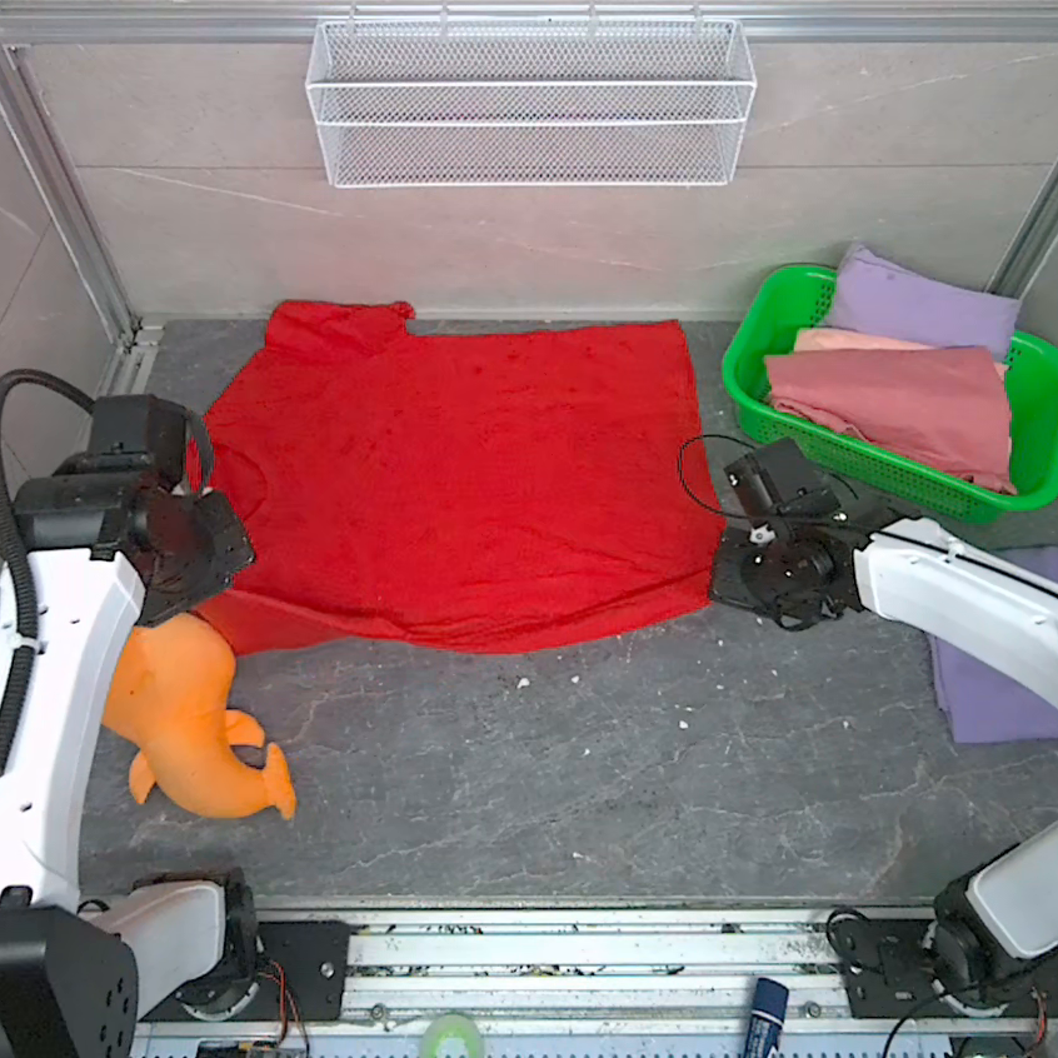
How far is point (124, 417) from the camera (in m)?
0.597
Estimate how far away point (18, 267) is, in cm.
104.6
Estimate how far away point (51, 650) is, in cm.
46.5
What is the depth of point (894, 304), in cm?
108.0
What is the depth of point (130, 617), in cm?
51.9
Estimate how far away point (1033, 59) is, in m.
0.981
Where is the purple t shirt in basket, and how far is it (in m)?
(877, 297), 1.086 m
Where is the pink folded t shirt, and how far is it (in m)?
(946, 413), 1.014 m
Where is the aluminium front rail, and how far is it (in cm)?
(488, 972), 76.4 cm
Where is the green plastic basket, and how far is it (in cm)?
(1043, 389), 105.0 cm
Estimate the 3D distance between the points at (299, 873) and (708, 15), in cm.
89.6
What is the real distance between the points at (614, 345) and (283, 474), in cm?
44.7
